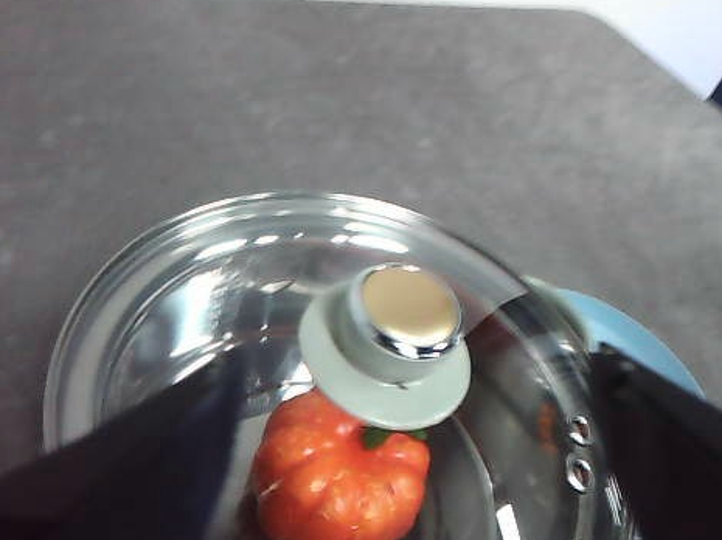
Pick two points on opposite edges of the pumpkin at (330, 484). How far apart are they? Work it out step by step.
True span ≈ 7.5 cm
Edges: (259, 450), (411, 524)
Span in the image = √((411 − 259)² + (524 − 450)²) = 169 px
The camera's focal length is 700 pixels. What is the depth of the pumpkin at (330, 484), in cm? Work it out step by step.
Distance from the camera = focal length × true span / span in the image = 700 × 7.5 / 169 = 31.1 cm
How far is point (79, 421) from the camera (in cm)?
25.1
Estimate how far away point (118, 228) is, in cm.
49.6
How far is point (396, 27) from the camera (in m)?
0.894
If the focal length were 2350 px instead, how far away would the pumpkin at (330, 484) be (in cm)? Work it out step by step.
Distance from the camera = focal length × true span / span in the image = 2350 × 7.5 / 169 = 104.3 cm
